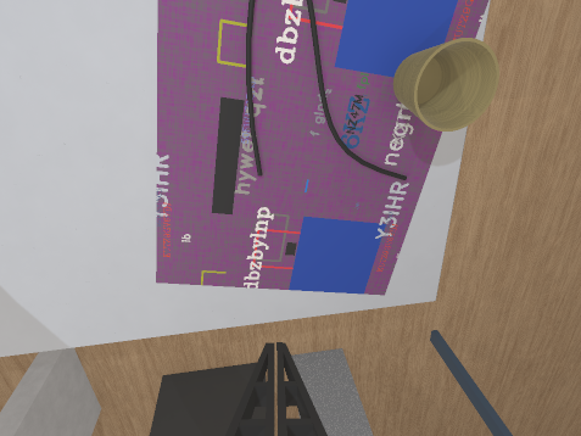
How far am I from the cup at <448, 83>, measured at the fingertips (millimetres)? That's about 375 millimetres.
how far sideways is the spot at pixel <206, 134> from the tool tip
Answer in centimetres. It's 7.9 centimetres to the left.
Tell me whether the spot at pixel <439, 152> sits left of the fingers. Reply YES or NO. NO
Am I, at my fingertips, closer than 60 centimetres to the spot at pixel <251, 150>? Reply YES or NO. YES
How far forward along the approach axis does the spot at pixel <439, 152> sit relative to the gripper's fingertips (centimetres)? Close to 31.6 centimetres.
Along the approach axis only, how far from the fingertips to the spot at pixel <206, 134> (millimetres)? The spot at pixel <206, 134>: 278 millimetres.
